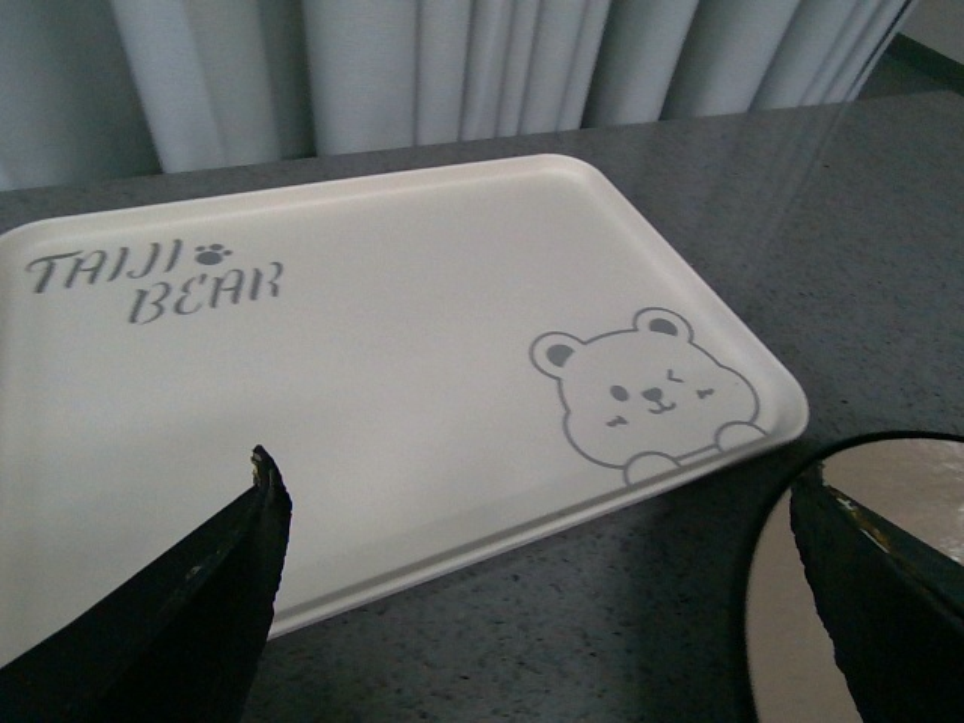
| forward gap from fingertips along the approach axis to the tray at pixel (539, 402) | 0.176 meters. |
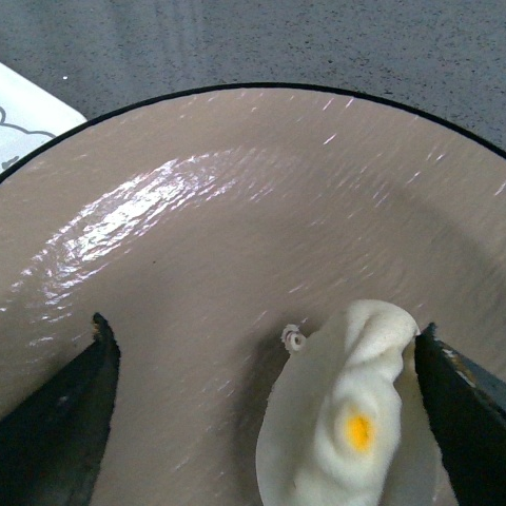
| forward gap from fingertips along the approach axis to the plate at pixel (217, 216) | 0.075 meters. |
